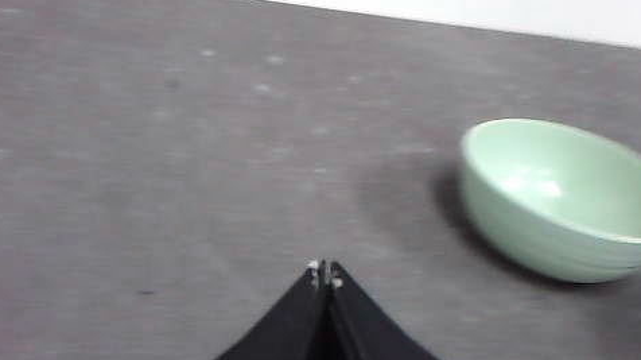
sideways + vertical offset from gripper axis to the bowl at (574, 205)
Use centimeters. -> 17.4cm right; 10.8cm down
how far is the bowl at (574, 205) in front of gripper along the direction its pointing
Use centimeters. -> 27.6cm
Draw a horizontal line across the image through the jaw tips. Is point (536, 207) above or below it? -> above
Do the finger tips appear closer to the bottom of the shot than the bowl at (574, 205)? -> yes
